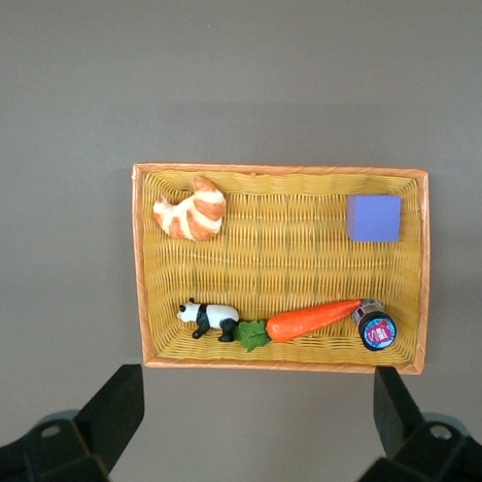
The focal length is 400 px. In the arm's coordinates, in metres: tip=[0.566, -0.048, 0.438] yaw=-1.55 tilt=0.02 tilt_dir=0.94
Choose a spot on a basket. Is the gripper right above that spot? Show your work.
Basket: at (281, 255)
Where the gripper would land: (281, 258)
Error right in the picture ≈ 0.001 m
Error up in the picture ≈ 0.003 m
Picture right, in the arm's axes = (cos(yaw), sin(yaw)) = (cos(-1.55), sin(-1.55)) = (0.021, -1.000)
Picture up, in the arm's axes = (-sin(yaw), cos(yaw)) = (1.000, 0.021)
Move = error right × picture right + error up × picture up = 0.001 × (0.021, -1.000) + 0.003 × (1.000, 0.021) = (0.003, -0.001) m
Goal = tip + move = (0.566, -0.048) + (0.003, -0.001) = (0.569, -0.049) m
Distance to move = √(0.003² + (-0.001)²) = 0.003 m
Lined up (within 0.02 m)? 0.003 < 0.02, so yes
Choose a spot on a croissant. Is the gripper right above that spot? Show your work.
Croissant: at (196, 218)
Where the gripper would land: (281, 258)
Error right in the picture ≈ -0.115 m
Error up in the picture ≈ 0.062 m
Picture right, in the arm's axes = (cos(yaw), sin(yaw)) = (cos(-1.55), sin(-1.55)) = (0.021, -1.000)
Picture up, in the arm's axes = (-sin(yaw), cos(yaw)) = (1.000, 0.021)
Move = error right × picture right + error up × picture up = -0.115 × (0.021, -1.000) + 0.062 × (1.000, 0.021) = (0.060, 0.116) m
Goal = tip + move = (0.566, -0.048) + (0.060, 0.116) = (0.626, 0.068) m
Distance to move = √(0.060² + 0.116²) = 0.131 m
Lined up (within 0.02 m)? 0.131 ≥ 0.02, so no
